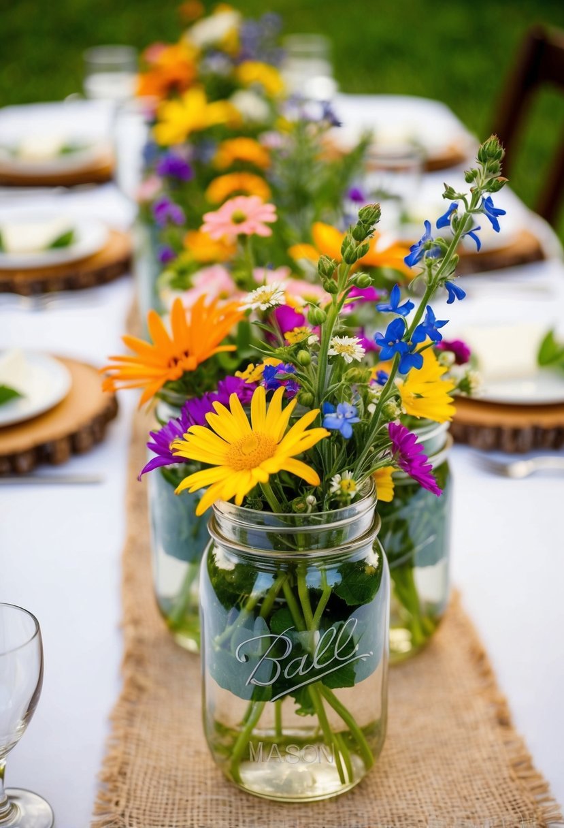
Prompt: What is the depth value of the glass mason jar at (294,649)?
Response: 660mm

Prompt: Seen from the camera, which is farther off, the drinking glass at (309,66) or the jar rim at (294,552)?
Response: The drinking glass

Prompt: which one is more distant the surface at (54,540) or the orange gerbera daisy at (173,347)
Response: The surface at (54,540)

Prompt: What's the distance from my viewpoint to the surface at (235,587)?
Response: 669mm

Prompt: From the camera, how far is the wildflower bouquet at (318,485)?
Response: 649mm

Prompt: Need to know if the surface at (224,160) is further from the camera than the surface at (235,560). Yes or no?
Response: Yes

